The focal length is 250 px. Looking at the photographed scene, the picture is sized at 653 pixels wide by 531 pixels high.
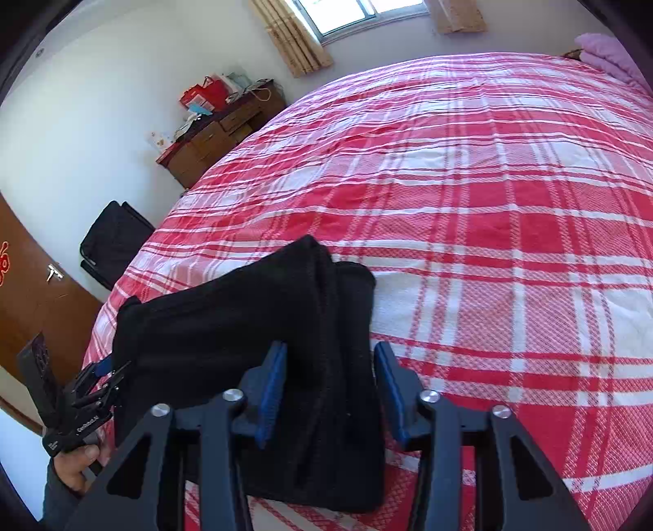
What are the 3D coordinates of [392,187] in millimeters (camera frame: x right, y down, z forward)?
(57, -83, 205)

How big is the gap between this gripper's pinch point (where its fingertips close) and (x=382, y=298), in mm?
44

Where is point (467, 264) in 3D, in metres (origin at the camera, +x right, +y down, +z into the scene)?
(0.081, -0.010, 0.131)

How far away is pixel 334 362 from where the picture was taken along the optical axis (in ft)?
0.345

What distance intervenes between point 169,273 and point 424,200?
334mm

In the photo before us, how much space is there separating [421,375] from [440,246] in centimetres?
8.2

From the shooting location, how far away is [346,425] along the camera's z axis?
0.098 metres

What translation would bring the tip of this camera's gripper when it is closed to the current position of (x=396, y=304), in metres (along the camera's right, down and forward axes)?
(0.038, -0.023, 0.010)

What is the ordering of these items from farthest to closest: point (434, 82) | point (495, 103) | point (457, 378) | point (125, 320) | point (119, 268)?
1. point (119, 268)
2. point (434, 82)
3. point (495, 103)
4. point (125, 320)
5. point (457, 378)

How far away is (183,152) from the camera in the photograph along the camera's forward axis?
57.16 inches

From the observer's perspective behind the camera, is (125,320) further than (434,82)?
No

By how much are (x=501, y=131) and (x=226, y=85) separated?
259.9cm

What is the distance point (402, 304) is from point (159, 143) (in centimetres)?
225.2

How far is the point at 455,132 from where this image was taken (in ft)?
0.717

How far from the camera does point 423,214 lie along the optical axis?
0.170m

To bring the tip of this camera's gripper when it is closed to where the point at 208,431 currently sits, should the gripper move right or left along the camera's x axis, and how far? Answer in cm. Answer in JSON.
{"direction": "left", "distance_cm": 3.6}

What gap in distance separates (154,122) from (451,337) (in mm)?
2539

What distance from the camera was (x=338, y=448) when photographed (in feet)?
0.305

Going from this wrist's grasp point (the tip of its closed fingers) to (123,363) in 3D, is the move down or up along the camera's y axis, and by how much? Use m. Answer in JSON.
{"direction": "down", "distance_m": 0.047}

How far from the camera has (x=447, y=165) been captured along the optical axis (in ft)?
0.624

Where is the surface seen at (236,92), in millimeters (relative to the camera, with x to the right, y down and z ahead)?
(-869, -1776, 1752)

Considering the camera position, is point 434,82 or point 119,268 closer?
point 434,82

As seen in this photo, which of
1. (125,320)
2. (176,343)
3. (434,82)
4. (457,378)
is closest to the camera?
(457,378)

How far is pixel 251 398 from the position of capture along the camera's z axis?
0.249 ft

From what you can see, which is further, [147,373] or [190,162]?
[190,162]

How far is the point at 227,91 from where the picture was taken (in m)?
1.747

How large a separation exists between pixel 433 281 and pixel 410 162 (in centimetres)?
14.3
